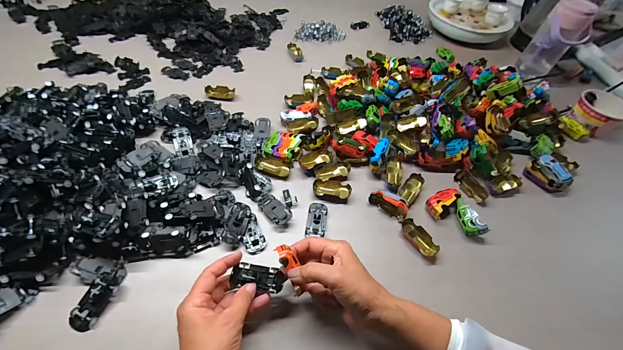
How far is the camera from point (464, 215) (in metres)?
0.454

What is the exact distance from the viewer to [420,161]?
527 mm

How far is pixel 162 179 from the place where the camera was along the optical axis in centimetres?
43.8

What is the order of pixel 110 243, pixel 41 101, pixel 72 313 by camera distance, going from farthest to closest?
pixel 41 101
pixel 110 243
pixel 72 313

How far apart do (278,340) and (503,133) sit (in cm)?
54.3

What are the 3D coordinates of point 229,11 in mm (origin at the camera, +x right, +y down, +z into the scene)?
(-251, -503, 860)

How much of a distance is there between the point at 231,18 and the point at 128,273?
0.757 m

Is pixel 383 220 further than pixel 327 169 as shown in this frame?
No

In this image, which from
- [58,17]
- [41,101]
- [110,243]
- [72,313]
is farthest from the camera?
[58,17]

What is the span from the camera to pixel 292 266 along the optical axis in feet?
1.068

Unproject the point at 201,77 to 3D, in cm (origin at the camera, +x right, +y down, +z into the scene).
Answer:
(-26.0, -23.0, 65.8)

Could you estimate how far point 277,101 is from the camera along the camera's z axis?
1.993 feet

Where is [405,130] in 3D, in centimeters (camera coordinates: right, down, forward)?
(19.6, -9.3, 58.0)

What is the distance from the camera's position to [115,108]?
1.683ft

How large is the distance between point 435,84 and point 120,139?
2.122 feet

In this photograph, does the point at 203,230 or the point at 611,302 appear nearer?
the point at 203,230

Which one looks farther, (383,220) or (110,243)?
(383,220)

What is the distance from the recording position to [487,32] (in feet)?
2.627

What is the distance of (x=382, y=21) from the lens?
0.892m

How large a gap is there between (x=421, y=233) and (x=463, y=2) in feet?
2.849

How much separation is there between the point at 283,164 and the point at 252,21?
0.529 meters

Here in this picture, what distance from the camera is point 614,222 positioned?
0.506 meters

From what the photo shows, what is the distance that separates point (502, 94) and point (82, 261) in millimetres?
789
